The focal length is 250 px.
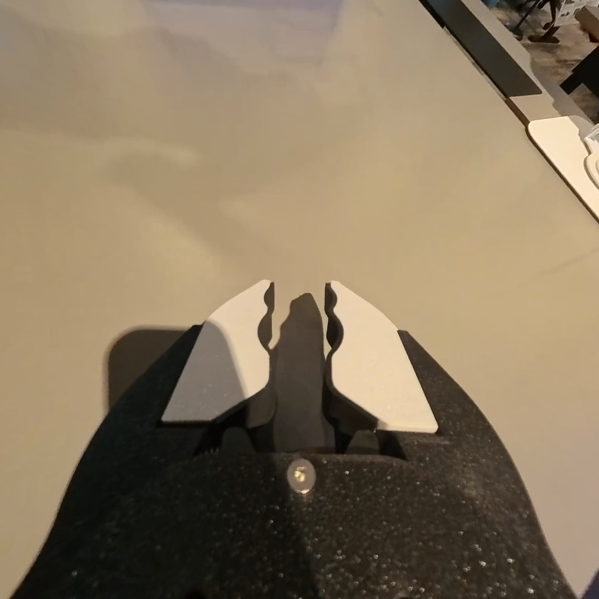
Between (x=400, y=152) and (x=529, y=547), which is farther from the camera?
(x=400, y=152)

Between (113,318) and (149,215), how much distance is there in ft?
0.228

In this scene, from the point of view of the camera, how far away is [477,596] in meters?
0.036

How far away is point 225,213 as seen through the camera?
176 millimetres

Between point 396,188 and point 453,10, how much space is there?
435mm

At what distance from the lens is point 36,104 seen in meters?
0.168

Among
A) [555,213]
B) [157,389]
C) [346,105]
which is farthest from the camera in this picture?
[555,213]

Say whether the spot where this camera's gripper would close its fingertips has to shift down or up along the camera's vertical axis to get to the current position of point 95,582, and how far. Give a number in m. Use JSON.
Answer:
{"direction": "down", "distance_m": 0.052}

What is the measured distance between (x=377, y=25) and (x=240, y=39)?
0.661 ft

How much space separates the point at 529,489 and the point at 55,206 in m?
0.342

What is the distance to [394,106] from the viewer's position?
272 mm

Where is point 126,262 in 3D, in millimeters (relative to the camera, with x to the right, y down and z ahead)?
(-102, -22, 148)

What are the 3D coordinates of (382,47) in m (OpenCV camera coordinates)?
(0.101, -0.309, 0.308)

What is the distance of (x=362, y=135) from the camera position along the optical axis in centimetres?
24.2

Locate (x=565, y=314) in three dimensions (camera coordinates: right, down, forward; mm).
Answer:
(238, 14, 225)

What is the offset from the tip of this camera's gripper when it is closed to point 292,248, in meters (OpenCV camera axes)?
(-0.004, -0.026, 0.037)

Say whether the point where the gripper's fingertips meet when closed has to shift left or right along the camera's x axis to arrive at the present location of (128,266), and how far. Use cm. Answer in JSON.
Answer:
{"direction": "left", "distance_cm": 10.0}

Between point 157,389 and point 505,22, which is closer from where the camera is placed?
point 157,389

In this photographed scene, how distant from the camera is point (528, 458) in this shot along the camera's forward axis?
0.552 ft

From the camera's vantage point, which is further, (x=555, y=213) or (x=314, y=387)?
(x=555, y=213)

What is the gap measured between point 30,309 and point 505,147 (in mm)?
459

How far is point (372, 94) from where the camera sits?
26.9cm

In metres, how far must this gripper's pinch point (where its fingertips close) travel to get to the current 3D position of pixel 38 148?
0.185

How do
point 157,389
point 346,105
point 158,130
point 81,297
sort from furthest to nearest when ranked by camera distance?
point 346,105, point 158,130, point 81,297, point 157,389

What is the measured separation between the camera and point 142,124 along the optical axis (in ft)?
0.604

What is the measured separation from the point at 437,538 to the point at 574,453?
23.1 cm

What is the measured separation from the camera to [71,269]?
139 millimetres
